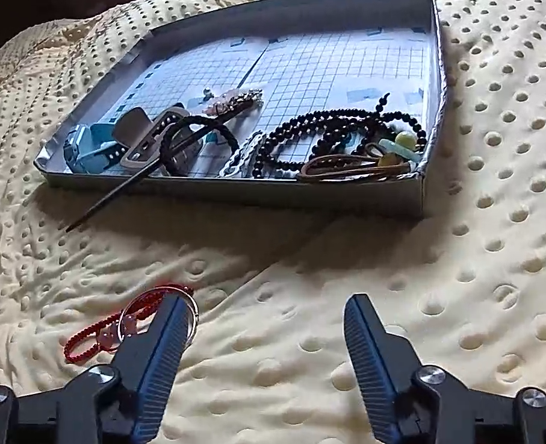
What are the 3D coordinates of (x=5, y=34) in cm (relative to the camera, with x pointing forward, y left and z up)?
(103.4, 104.9, 73.3)

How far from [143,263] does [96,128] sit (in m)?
0.16

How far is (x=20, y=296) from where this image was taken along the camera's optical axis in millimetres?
228

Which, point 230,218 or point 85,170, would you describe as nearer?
point 230,218

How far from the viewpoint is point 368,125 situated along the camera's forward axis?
0.723 ft

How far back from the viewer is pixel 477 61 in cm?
23.4

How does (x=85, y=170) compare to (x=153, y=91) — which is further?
(x=153, y=91)

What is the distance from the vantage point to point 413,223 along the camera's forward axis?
0.18 meters

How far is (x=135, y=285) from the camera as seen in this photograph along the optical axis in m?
0.20

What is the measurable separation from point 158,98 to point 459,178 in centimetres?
28.6

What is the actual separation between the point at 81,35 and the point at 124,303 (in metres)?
0.71

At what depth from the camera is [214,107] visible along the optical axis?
263 millimetres

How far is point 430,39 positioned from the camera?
266 millimetres

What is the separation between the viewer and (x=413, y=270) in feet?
0.51

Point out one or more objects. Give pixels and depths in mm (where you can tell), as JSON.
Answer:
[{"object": "thin dark stick", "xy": [115, 191]}, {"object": "bangle", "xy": [189, 303]}, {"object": "pale green bead", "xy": [404, 143], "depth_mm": 180}, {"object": "red cord", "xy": [106, 325]}]

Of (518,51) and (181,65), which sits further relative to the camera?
(181,65)

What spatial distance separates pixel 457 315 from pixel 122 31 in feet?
1.82

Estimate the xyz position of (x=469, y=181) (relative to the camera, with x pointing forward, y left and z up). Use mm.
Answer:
(180, -107, 21)
